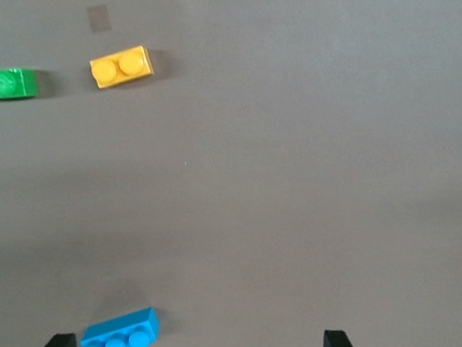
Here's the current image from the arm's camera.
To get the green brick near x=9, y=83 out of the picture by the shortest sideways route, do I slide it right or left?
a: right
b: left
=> b
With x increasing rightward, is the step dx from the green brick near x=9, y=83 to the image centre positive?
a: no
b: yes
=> b
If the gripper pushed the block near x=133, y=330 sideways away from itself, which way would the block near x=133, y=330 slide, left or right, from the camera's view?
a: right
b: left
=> b
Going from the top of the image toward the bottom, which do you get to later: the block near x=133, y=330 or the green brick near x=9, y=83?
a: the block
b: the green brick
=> a
